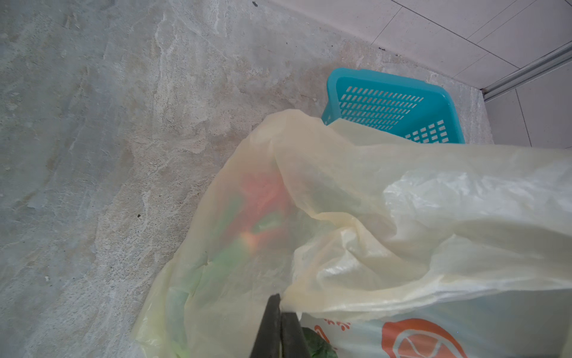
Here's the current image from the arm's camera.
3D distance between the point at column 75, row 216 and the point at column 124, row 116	124 mm
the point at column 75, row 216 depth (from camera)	223 mm
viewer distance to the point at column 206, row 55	313 mm
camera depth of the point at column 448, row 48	496 mm
